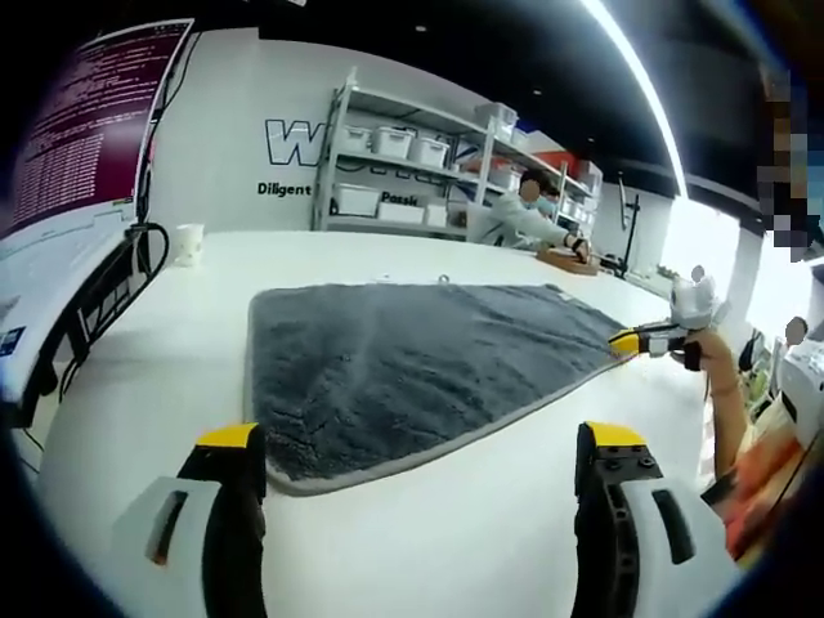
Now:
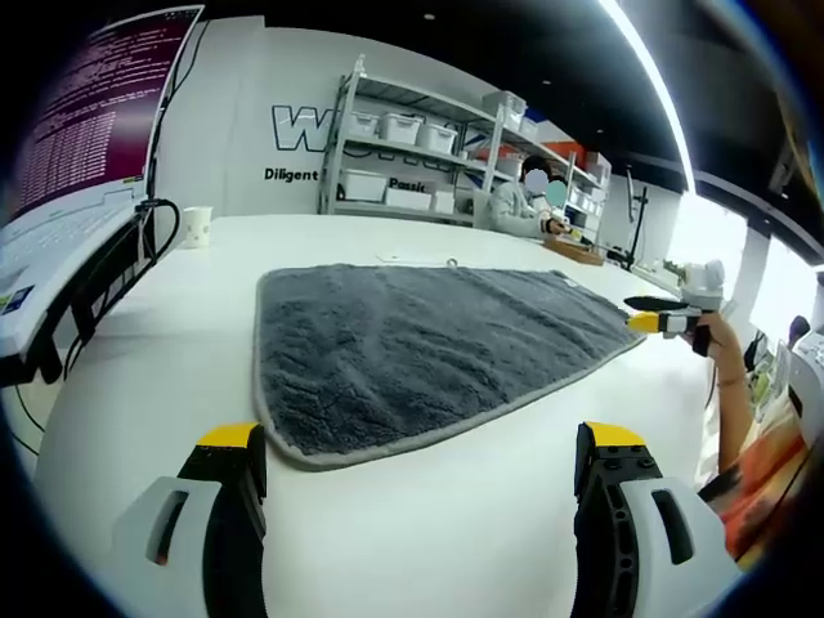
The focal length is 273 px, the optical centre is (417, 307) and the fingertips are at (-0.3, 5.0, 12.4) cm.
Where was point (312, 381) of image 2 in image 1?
[298, 406]
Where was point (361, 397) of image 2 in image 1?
[345, 421]
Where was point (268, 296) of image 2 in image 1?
[259, 317]
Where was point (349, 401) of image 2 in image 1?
[334, 425]
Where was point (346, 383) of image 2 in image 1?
[332, 407]
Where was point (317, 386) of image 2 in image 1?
[302, 411]
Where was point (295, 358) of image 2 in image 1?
[284, 382]
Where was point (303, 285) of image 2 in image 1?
[294, 306]
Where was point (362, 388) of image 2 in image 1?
[347, 412]
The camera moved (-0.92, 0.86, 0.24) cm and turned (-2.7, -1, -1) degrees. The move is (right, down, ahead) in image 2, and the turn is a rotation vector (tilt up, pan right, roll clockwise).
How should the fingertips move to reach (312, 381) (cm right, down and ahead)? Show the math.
Match in image 1: (298, 406)
Lens distortion: too large to triangulate
Depth by eye ≈ 18.1 cm
Right of the camera ≈ -7.6 cm
Down from the camera ≈ 5.3 cm
Offset = (right, down, depth) - fingertips = (-7.6, 5.3, 18.1) - (-0.3, 5.0, 12.4) = (-7.3, 0.3, 5.7) cm
Would the fingertips close on that exact spot? no
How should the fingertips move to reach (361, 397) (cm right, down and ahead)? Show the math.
Match in image 1: (345, 421)
Lens distortion: too large to triangulate
Depth by eye ≈ 17.8 cm
Right of the camera ≈ -3.9 cm
Down from the camera ≈ 6.1 cm
Offset = (right, down, depth) - fingertips = (-3.9, 6.1, 17.8) - (-0.3, 5.0, 12.4) = (-3.6, 1.1, 5.4) cm
Would the fingertips close on that exact spot? no
